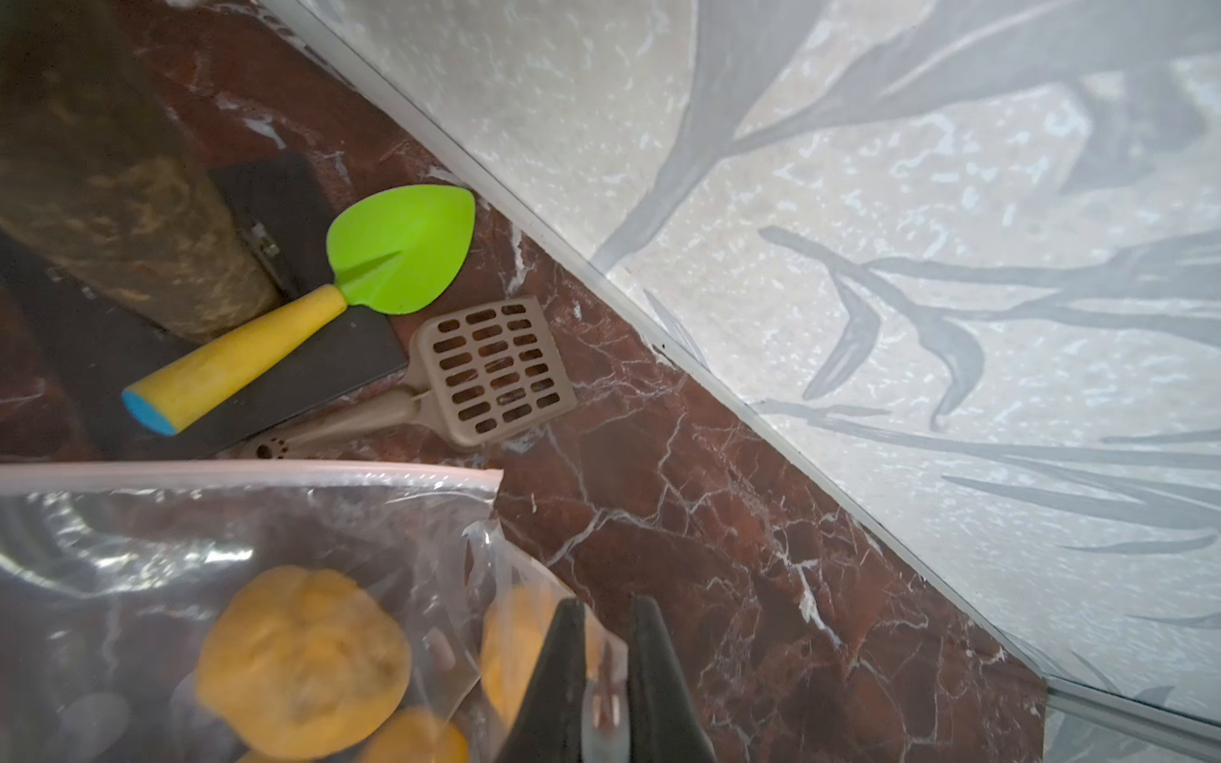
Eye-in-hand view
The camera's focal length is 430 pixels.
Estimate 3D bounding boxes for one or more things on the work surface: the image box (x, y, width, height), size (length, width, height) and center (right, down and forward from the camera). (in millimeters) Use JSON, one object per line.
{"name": "brown litter scoop", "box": [242, 297, 334, 161], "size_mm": [184, 83, 26], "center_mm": [-116, 8, 268]}

